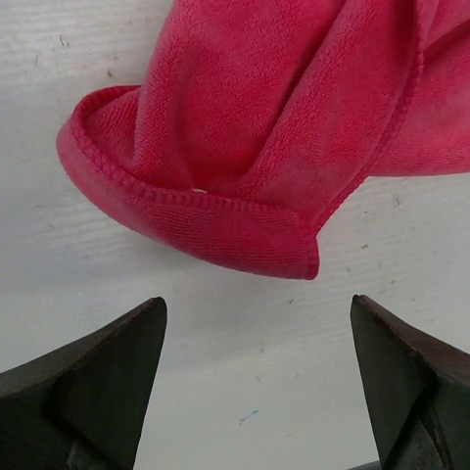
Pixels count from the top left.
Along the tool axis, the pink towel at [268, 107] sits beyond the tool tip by 51 mm.
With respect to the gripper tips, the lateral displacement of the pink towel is 4 mm right.
